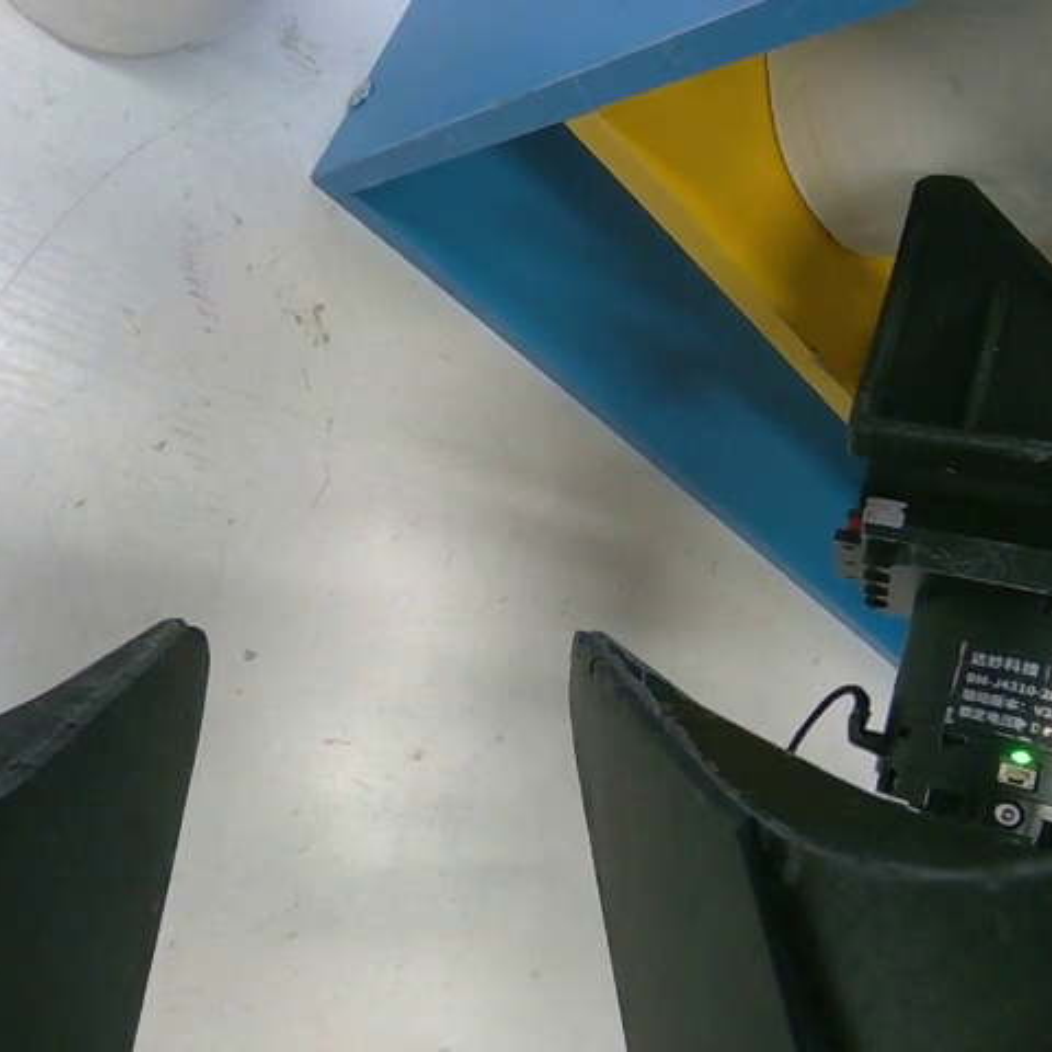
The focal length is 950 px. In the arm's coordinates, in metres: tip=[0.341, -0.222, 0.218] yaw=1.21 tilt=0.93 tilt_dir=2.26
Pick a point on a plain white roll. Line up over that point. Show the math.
Plain white roll: at (1044, 97)
Going straight down, the gripper lands at: (68, 524)
Error right in the picture ≈ 0.166 m
Error up in the picture ≈ 0.110 m
Picture right, in the arm's axes = (cos(yaw), sin(yaw)) = (cos(1.21), sin(1.21)) = (0.353, 0.936)
Picture up, in the arm's axes = (-sin(yaw), cos(yaw)) = (-0.936, 0.353)
Move = error right × picture right + error up × picture up = 0.166 × (0.353, 0.936) + 0.110 × (-0.936, 0.353) = (-0.044, 0.194) m
Goal = tip + move = (0.341, -0.222) + (-0.044, 0.194) = (0.297, -0.028) m
Distance to move = √((-0.044)² + 0.194²) = 0.199 m
Lined up before moving (within 0.02 m)? 0.199 ≥ 0.02, so no
